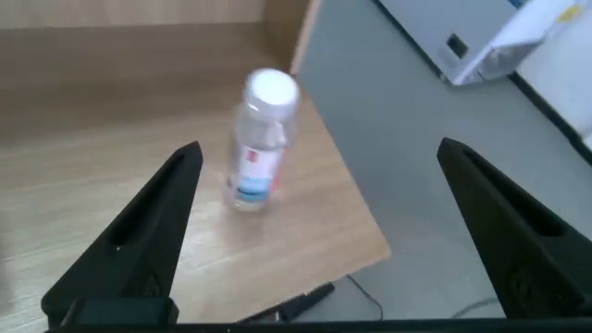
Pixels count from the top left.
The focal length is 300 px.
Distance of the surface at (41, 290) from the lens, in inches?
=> 11.6 inches.
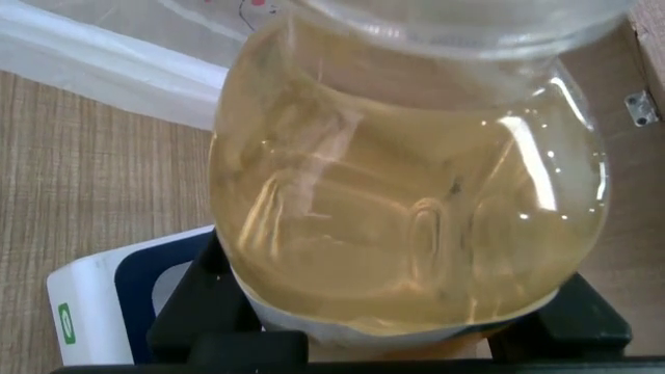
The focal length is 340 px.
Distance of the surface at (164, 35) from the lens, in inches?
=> 10.2 inches.
